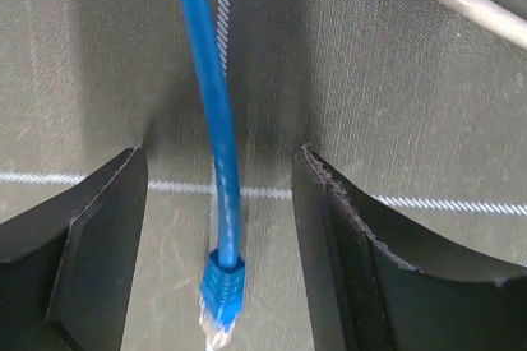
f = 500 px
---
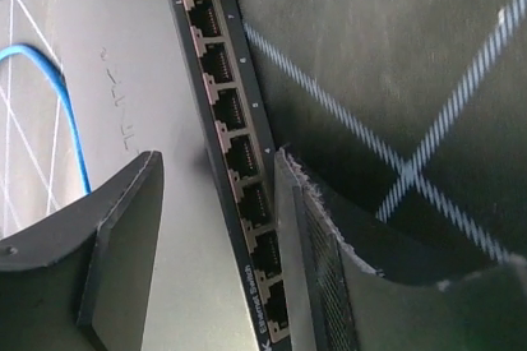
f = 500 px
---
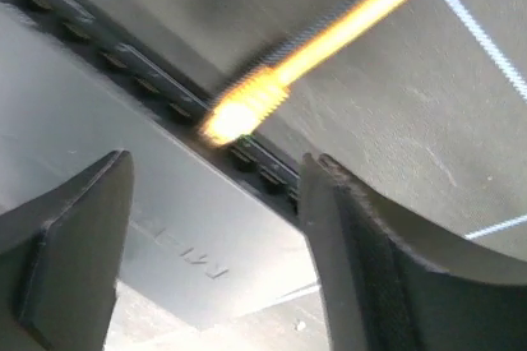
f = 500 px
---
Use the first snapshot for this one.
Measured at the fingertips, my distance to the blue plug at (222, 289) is 3.9 cm.
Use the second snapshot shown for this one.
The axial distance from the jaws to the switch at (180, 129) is 0.5 cm.
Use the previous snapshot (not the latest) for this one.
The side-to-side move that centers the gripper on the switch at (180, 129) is 1.1 cm left.
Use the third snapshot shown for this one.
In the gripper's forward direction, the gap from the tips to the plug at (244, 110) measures 2.4 cm.
